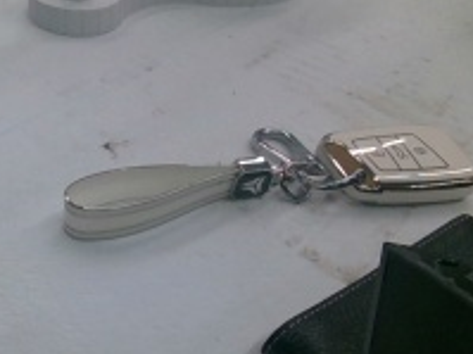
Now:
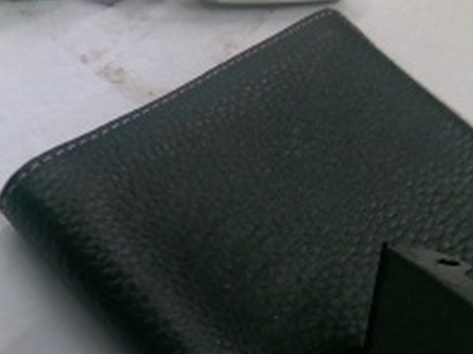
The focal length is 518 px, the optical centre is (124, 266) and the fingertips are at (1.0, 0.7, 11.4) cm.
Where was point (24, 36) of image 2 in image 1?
[245, 226]
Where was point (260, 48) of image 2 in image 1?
[423, 243]
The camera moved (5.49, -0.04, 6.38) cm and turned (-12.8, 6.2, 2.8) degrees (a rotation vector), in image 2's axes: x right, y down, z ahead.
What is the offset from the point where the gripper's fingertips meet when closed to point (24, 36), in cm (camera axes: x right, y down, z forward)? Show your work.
In image 1: (245, 226)
Lens distortion: small
Corrected for the turn = (245, 226) rotated by (12.8, -6.2, -2.8) degrees = (186, 103)
Parallax in x = 186 - 24 = 162 px
Pixels from centre = 186 - 124 = 62 px
Depth = (focal length · move right - pixels from centre · move ahead) / parallax = (518 · 5.49 - 62 · 6.38) / 162 = (2843.82 - 395.56) / 162 = 2448.26 / 162 = 15.1 cm
Right of the camera = (x - centre x) · depth / focal length = (24 - 124) · 15.1 / 518 = -2.9 cm
Down from the camera = (y - centre y) · depth / focal length = (36 - 266) · 15.1 / 518 = -6.7 cm
Offset = (right, down, depth) - fingertips = (-2.9, -6.7, 15.1) - (1.0, 0.7, 11.4) = (-3.9, -7.4, 3.7) cm
Between the fingers? no
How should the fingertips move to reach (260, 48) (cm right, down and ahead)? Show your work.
In image 1: (423, 243)
Lens distortion: small
Corrected for the turn = (423, 243) rotated by (12.8, -6.2, -2.8) degrees = (358, 115)
Parallax in x = 358 - 260 = 98 px
Pixels from centre = 358 - 124 = 234 px
Depth = (focal length · move right - pixels from centre · move ahead) / parallax = (518 · 5.49 - 234 · 6.38) / 98 = (2843.82 - 1492.92) / 98 = 1350.9 / 98 = 13.8 cm
Right of the camera = (x - centre x) · depth / focal length = (260 - 124) · 13.8 / 518 = 3.6 cm
Down from the camera = (y - centre y) · depth / focal length = (48 - 266) · 13.8 / 518 = -5.8 cm
Offset = (right, down, depth) - fingertips = (3.6, -5.8, 13.8) - (1.0, 0.7, 11.4) = (2.6, -6.5, 2.4) cm
Between the fingers? no
